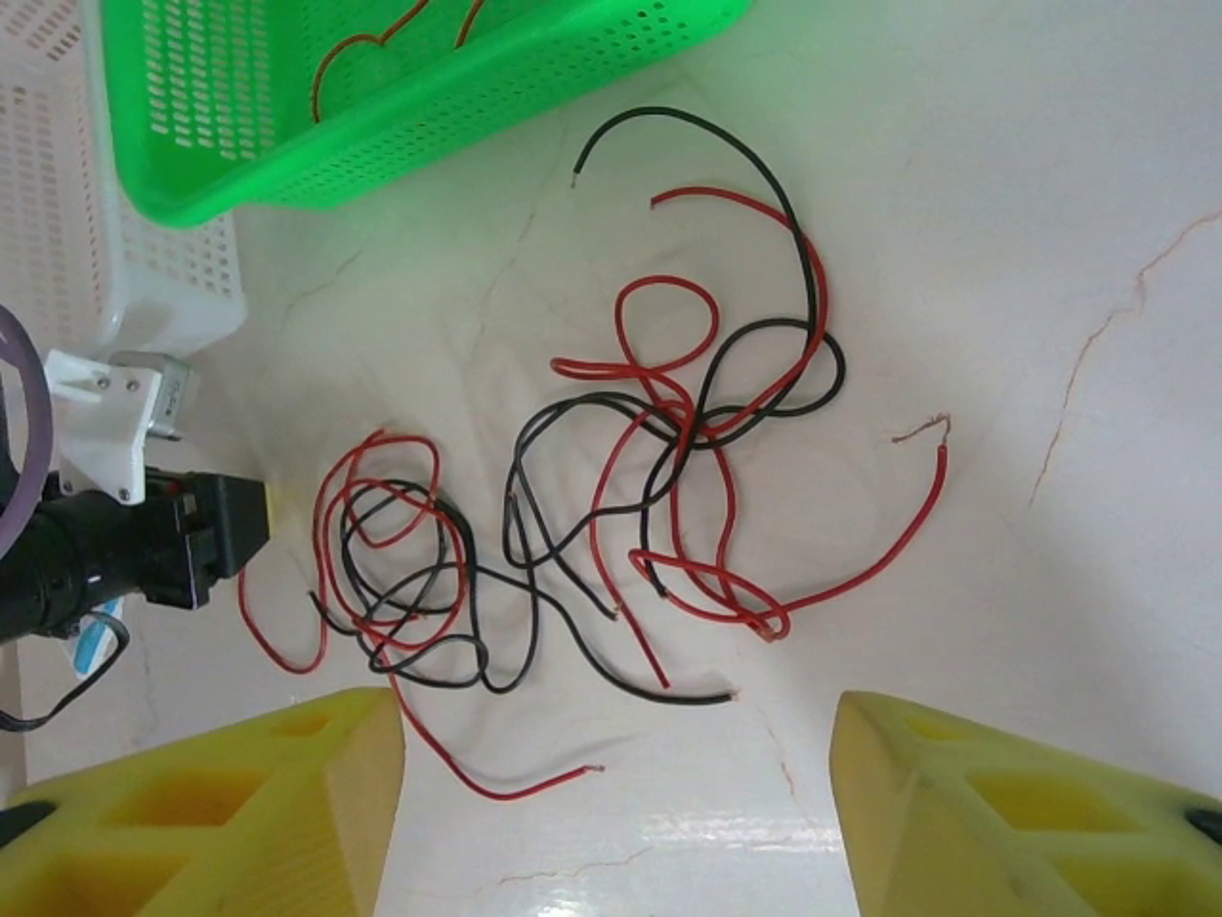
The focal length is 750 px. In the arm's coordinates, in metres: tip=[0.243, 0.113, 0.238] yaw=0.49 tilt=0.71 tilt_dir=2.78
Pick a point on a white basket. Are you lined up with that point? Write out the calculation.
White basket: pixel (125, 295)
Going straight down, the gripper lands at: (900, 570)
Offset right in the image ~ -0.361 m
Offset up in the image ~ 0.128 m
Image right, in the arm's axes = (cos(yaw), sin(yaw)) = (cos(0.49), sin(0.49)) = (0.882, 0.471)
Image up, in the arm's axes = (-sin(yaw), cos(yaw)) = (-0.471, 0.882)
Move = offset right * image right + offset up * image up = -0.361 * (0.882, 0.471) + 0.128 * (-0.471, 0.882) = (-0.379, -0.057) m
Goal = tip + move = (0.243, 0.113) + (-0.379, -0.057) = (-0.136, 0.056) m
Length of the move = sqrt((-0.379)**2 + (-0.057)**2) = 0.383 m
Lined up (within 0.02 m)? 0.383 >= 0.02, so no
